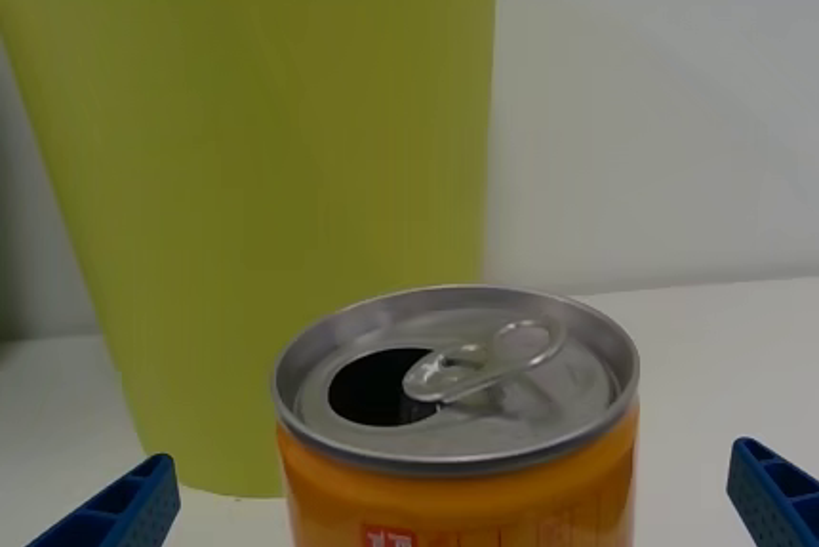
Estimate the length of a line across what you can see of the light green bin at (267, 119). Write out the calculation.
True span ≈ 16.2 cm
Edges: (42, 159), (486, 159)
Span in pixels = 486 − 42 = 444 px
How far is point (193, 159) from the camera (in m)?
0.23
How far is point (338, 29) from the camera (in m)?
0.22
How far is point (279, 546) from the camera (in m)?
0.26
